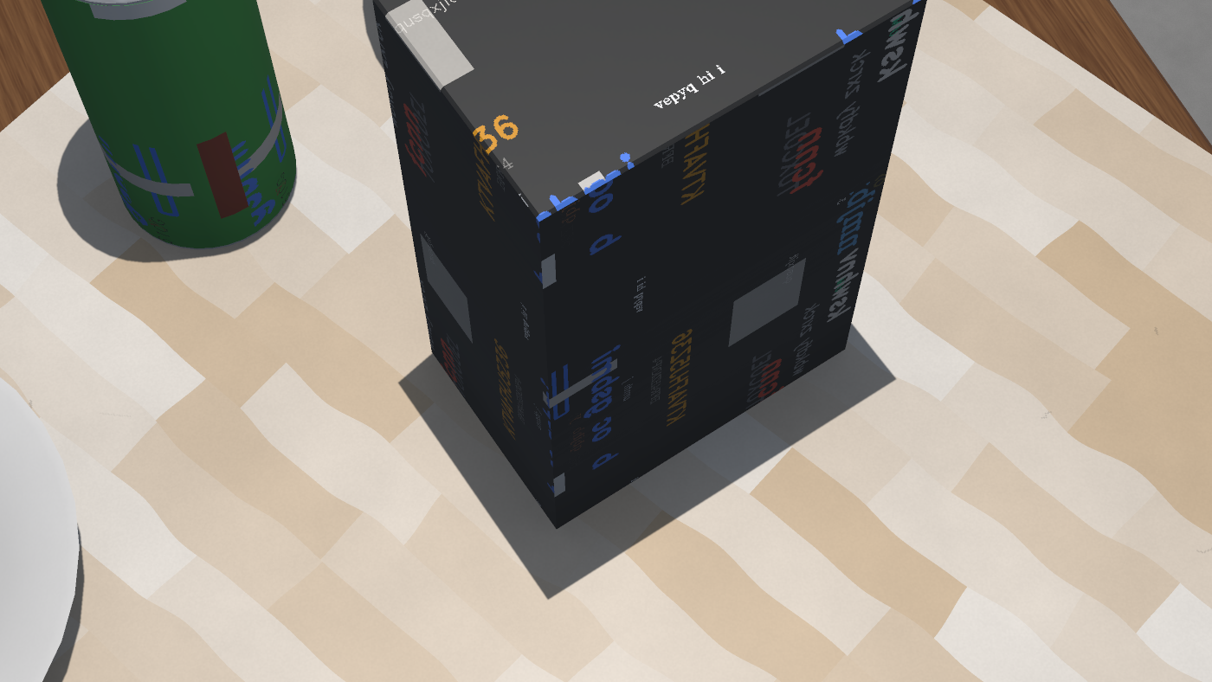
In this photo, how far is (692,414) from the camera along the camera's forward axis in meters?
0.588

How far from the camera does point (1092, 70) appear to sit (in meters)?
0.666

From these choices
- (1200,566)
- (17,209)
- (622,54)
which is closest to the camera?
(622,54)

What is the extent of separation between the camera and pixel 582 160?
44.4cm

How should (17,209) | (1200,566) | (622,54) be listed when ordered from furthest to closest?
1. (17,209)
2. (1200,566)
3. (622,54)

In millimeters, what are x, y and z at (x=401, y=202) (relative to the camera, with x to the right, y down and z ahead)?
(-62, -42, 644)

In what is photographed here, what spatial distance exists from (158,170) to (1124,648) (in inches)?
11.62

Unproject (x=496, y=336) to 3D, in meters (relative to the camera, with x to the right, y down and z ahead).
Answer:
(-0.027, -0.001, 0.532)

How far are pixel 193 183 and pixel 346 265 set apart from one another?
5.7cm

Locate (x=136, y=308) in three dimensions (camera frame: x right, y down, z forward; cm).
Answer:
(-13.8, -1.0, 62.8)

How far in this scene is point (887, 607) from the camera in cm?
58.9

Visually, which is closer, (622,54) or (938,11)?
(622,54)

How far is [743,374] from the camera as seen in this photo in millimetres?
587

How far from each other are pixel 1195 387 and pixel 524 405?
20.3 centimetres

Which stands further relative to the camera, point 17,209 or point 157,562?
point 17,209

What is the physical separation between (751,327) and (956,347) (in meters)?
0.089

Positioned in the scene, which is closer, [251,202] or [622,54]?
[622,54]

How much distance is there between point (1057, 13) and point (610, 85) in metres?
0.269

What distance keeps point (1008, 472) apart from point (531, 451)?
13.9 centimetres

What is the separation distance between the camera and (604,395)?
1.764 ft

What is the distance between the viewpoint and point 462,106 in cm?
44.9

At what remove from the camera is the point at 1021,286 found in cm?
63.2

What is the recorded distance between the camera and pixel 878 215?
642 millimetres
